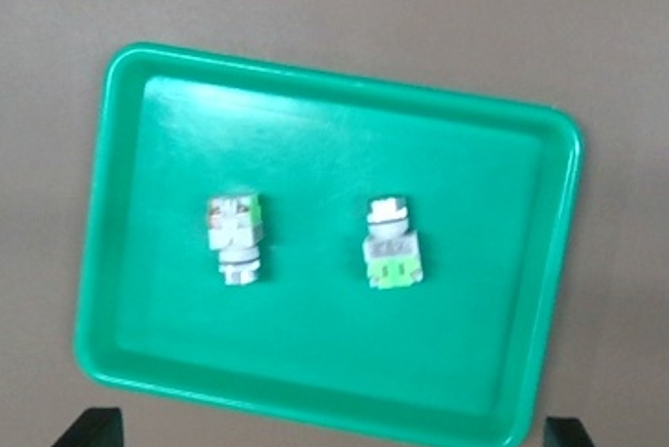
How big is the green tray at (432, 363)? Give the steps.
Physical size ≈ 33.6 cm
Opposite edges: (91, 210), (555, 288)
Apparent size = √((555 - 91)² + (288 - 210)²) = 471 px
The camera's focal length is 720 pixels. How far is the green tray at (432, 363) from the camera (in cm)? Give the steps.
Distance from the camera = focal length · physical size / apparent size = 720 · 33.6 / 471 = 51.4 cm
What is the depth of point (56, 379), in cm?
55.3
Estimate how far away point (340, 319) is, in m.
0.535
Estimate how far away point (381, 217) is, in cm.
49.8
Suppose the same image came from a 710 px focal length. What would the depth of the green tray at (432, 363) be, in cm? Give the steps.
Distance from the camera = focal length · physical size / apparent size = 710 · 33.6 / 471 = 50.6 cm
